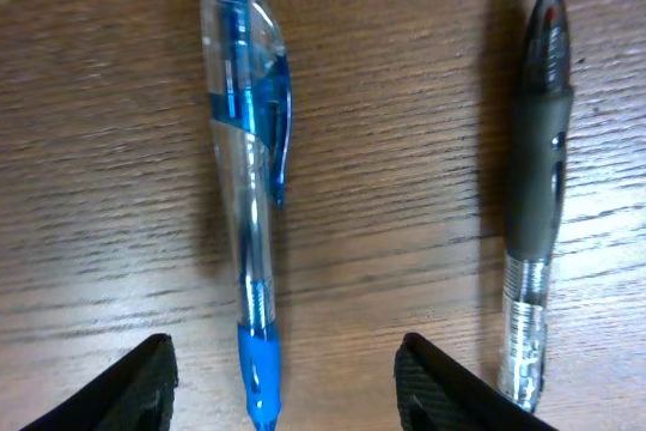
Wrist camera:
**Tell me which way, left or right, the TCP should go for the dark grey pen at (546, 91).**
Right

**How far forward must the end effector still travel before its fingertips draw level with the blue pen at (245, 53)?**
0.008 m

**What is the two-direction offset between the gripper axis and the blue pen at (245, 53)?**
0.008 m left, then 0.068 m up

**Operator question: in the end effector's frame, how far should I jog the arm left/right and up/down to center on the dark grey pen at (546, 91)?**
0.050 m right, then 0.061 m up

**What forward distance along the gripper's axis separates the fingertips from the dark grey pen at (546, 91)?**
0.007 m

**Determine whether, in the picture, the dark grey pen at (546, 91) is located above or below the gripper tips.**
Above

